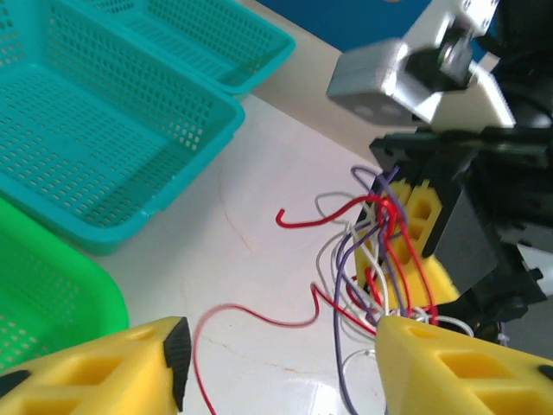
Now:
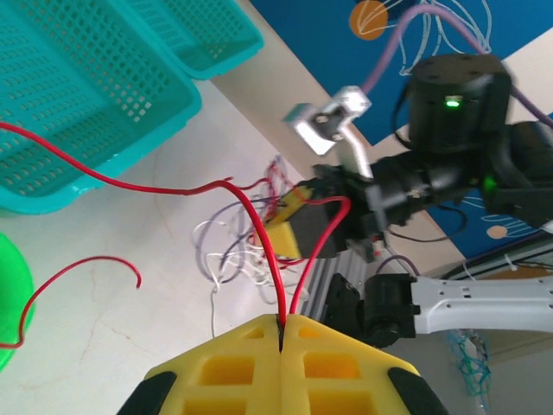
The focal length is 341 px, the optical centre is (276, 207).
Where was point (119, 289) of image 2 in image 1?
[209, 302]
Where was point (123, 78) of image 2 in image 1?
[174, 114]
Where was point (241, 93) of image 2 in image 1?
[289, 99]
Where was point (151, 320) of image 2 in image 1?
[244, 327]
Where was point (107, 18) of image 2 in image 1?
[150, 67]
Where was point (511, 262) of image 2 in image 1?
out of view
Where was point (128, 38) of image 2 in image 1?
[169, 78]
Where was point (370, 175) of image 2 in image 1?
moved
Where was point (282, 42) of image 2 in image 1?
[314, 36]
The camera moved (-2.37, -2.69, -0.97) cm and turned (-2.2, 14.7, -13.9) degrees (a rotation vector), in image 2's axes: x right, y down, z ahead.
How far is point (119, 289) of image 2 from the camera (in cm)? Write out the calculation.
In image 1: (209, 302)
Lens distortion: small
Corrected for the turn = (209, 302) rotated by (2.2, -14.7, 13.9) degrees = (91, 265)
Disparity in x = 91 - 119 = -28 px
Pixels from centre = 91 - 276 = -185 px
Depth = (focal length · move right - pixels from centre · move ahead) / disparity = (341 · (-2.37) - (-185) · (-0.97)) / (-28) = (-808.17 - 179.45) / (-28) = -987.62 / (-28) = 35.3 cm
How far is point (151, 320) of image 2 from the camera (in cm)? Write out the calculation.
In image 1: (244, 327)
Lens distortion: small
Corrected for the turn = (244, 327) rotated by (2.2, -14.7, 13.9) degrees = (124, 298)
Disparity in x = 124 - 151 = -27 px
Pixels from centre = 124 - 276 = -152 px
Depth = (focal length · move right - pixels from centre · move ahead) / disparity = (341 · (-2.37) - (-152) · (-0.97)) / (-27) = (-808.17 - 147.44) / (-27) = -955.61 / (-27) = 35.4 cm
